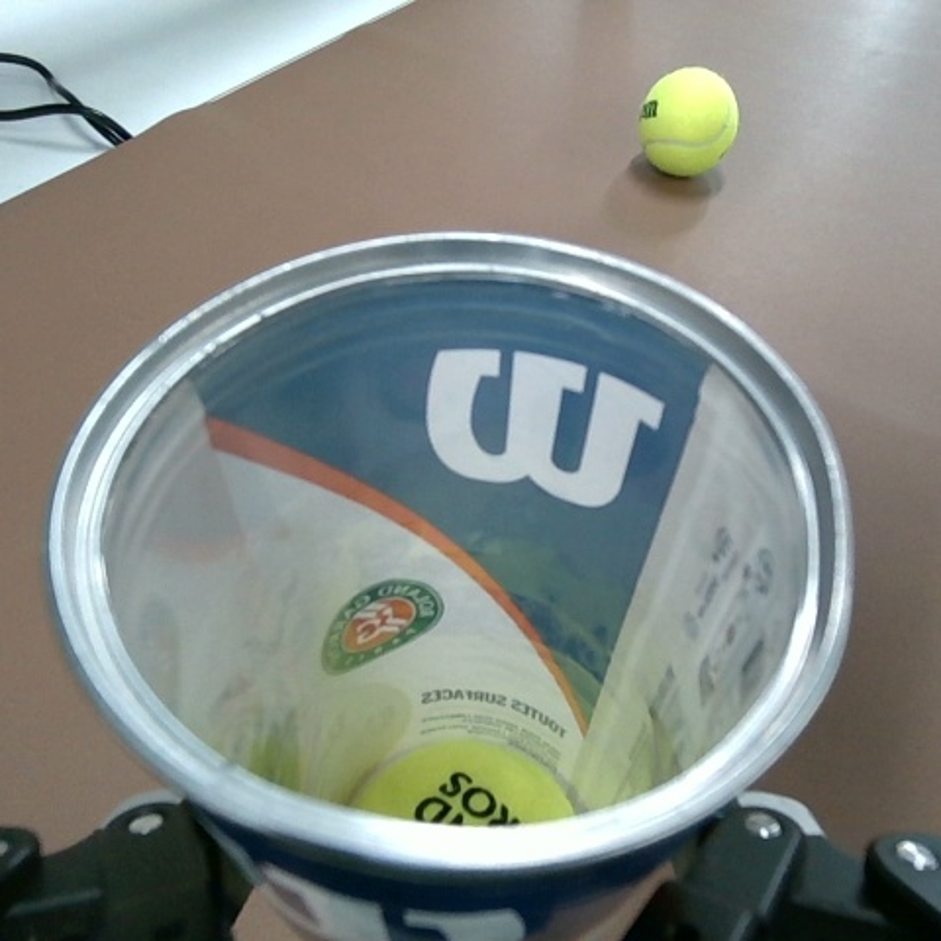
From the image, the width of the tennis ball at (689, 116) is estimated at 6.3 centimetres.
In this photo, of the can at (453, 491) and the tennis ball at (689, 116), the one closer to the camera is the can.
